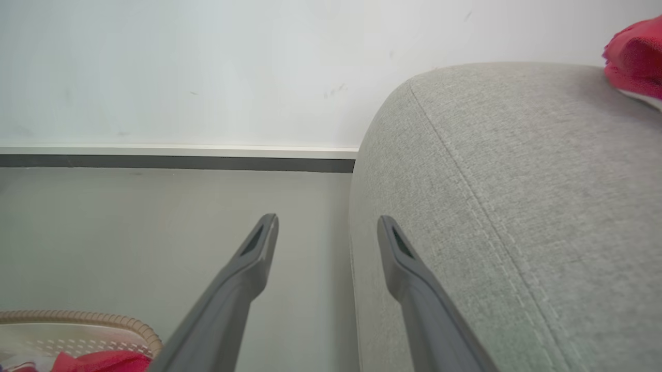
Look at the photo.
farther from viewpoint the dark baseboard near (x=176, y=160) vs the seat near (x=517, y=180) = dark baseboard
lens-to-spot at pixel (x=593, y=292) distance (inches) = 3.6
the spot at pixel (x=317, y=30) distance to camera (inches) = 17.2
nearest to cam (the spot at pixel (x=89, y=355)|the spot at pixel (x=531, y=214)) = spot at pixel (x=531, y=214)
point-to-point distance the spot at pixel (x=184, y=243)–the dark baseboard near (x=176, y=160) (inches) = 9.8
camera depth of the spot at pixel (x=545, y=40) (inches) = 17.3
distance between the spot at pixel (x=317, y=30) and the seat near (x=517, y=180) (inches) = 17.3
